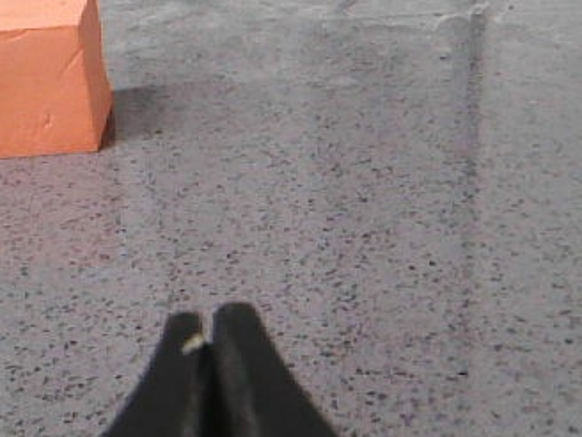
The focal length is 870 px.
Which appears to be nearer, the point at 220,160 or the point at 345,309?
the point at 345,309

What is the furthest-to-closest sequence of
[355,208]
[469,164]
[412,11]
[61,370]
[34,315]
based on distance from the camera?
[412,11] > [469,164] > [355,208] > [34,315] > [61,370]

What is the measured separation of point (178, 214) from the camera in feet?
1.11

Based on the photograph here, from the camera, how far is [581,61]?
452mm

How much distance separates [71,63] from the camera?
1.188 feet

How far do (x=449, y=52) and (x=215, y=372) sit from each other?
1.340 ft

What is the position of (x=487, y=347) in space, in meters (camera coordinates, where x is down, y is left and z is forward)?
(0.036, -0.055, 0.258)

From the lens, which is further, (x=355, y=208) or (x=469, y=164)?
(x=469, y=164)

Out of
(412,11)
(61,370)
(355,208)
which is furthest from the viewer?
(412,11)

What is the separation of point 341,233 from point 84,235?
98 millimetres

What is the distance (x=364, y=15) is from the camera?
1.830 feet

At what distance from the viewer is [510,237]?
309 millimetres

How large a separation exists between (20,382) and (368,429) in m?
0.10

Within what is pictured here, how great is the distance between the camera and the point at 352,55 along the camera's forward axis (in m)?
0.49

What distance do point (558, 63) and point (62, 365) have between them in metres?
0.31

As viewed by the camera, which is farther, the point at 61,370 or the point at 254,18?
the point at 254,18

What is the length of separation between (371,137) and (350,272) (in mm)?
112

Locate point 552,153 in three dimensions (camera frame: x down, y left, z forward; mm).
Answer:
(-27, -106, 364)

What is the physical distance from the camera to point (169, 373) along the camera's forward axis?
0.314 feet

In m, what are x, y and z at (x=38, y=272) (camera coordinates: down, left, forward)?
(0.019, 0.090, 0.308)

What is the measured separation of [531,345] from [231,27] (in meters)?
0.36

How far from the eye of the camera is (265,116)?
1.385ft

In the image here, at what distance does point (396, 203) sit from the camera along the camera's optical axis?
1.098ft
